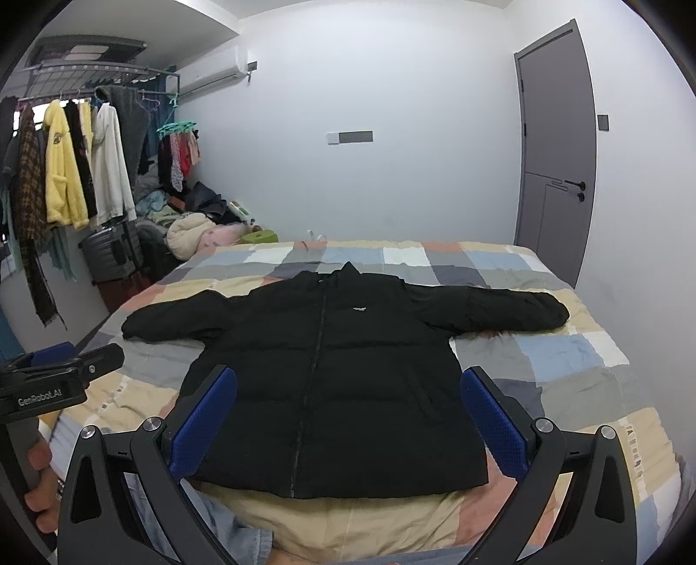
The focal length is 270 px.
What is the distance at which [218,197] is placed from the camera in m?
2.043

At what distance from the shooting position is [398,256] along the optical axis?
1.066 m

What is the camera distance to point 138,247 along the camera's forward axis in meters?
1.588

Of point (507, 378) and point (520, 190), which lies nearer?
point (507, 378)

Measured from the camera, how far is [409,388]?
0.439 meters

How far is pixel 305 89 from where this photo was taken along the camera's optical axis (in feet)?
5.343

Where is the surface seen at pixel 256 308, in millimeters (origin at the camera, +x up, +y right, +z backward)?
(-52, -250, -722)

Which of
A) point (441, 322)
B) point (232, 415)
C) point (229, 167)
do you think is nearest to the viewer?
point (232, 415)

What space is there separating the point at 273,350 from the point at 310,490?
1.097ft

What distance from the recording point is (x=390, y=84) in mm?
1543

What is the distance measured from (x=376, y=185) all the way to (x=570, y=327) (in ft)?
5.636

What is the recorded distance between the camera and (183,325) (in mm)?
620

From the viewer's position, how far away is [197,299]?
68.5 centimetres

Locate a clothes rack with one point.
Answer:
(108, 67)

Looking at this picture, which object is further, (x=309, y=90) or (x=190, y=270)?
(x=309, y=90)

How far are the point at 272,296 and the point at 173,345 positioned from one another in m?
0.332

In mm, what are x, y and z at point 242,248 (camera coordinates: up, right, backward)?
(213, -526, -1286)

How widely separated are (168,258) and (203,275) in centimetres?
115.9
